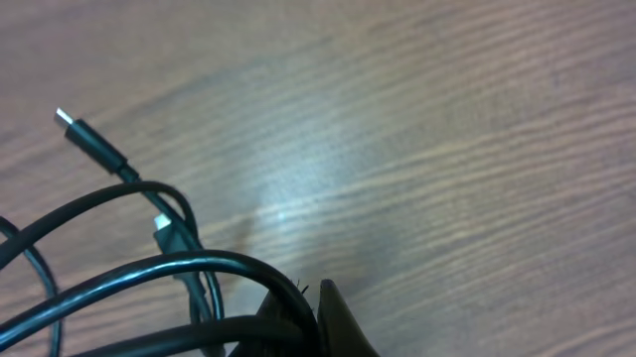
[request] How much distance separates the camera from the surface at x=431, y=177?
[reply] roughly 25.3 cm
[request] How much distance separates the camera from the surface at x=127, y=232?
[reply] roughly 24.2 cm
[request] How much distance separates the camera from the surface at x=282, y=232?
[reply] roughly 24.4 cm
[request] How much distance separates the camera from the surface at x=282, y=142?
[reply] roughly 25.6 cm
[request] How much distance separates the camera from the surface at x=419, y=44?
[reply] roughly 27.1 cm
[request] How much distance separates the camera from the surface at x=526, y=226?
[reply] roughly 24.8 cm
